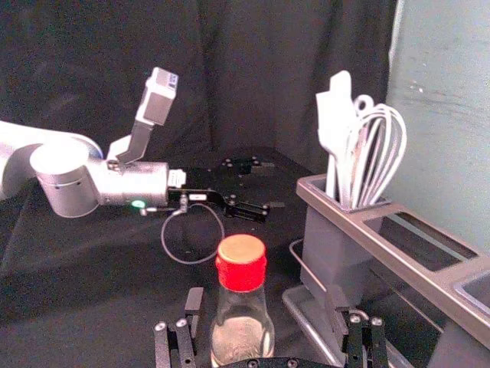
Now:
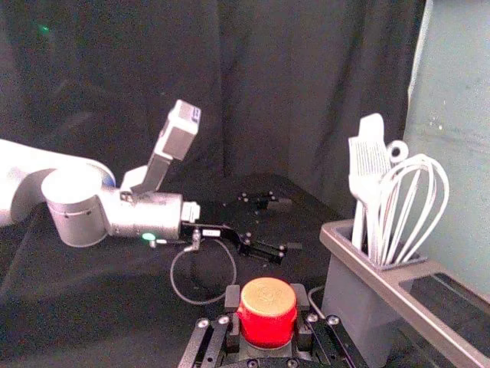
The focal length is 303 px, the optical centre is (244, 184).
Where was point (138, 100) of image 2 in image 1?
[120, 78]
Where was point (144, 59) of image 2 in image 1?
[123, 35]
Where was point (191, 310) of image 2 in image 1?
[183, 270]
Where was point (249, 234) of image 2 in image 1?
[233, 196]
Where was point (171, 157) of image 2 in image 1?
[152, 123]
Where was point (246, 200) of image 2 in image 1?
[229, 165]
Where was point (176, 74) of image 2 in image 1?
[157, 50]
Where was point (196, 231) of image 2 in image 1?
[183, 196]
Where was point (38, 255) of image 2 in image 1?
[35, 232]
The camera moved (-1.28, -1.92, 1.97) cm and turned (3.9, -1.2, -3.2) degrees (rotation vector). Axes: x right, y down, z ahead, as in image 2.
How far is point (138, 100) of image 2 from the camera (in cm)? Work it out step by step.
Same point in image 1: (120, 78)
Lens distortion: small
Without the rotation = (120, 78) rotated by (-3.9, 1.2, 3.2) degrees = (135, 95)
Parallax in y = 95 - 100 = -5 px, too small to triangulate
Depth ≈ 71.3 cm
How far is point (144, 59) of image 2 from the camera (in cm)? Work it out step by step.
Same point in image 1: (123, 35)
Lens distortion: small
Without the rotation = (123, 35) rotated by (-3.9, 1.2, 3.2) degrees = (141, 55)
Parallax in y = 55 - 59 = -4 px, too small to triangulate
Depth ≈ 67.9 cm
